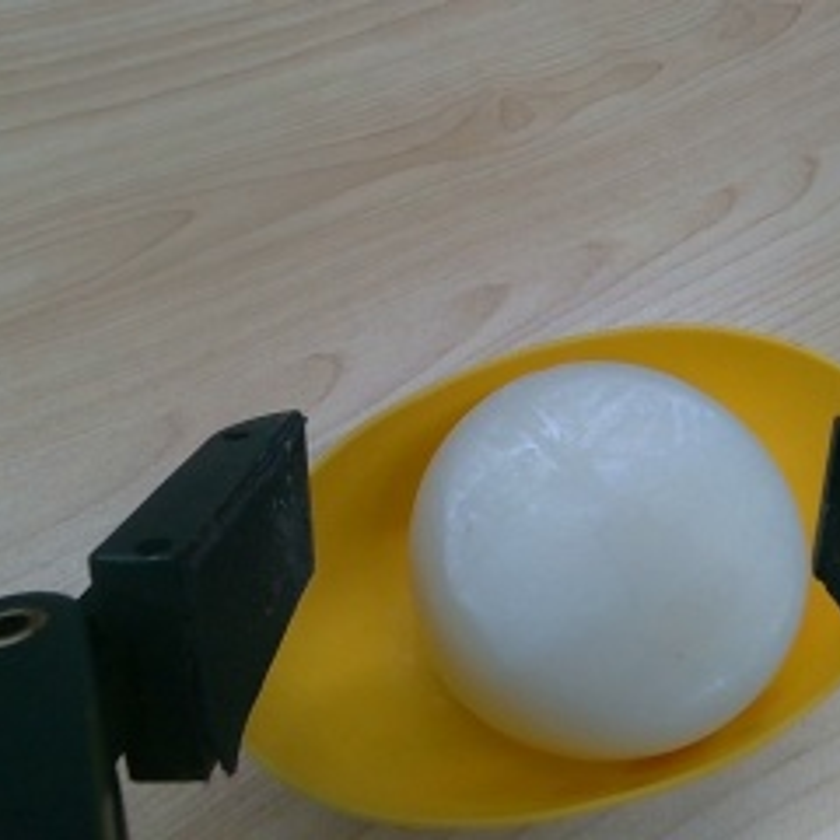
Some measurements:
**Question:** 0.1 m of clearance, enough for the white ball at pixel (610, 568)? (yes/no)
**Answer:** yes

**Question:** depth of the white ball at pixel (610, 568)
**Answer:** 0.114 m

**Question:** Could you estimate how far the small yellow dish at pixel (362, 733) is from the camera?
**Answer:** 0.124 m

